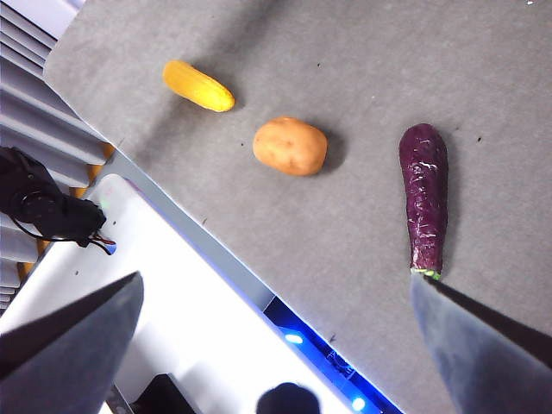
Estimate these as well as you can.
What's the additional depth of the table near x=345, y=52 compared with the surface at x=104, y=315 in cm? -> 38 cm
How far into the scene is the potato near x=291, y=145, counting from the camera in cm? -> 42 cm
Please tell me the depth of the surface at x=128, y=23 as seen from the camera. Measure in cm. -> 69 cm
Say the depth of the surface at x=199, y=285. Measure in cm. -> 48 cm
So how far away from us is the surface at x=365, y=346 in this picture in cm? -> 38 cm
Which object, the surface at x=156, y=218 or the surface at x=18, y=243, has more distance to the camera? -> the surface at x=18, y=243
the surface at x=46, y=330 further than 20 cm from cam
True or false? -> false
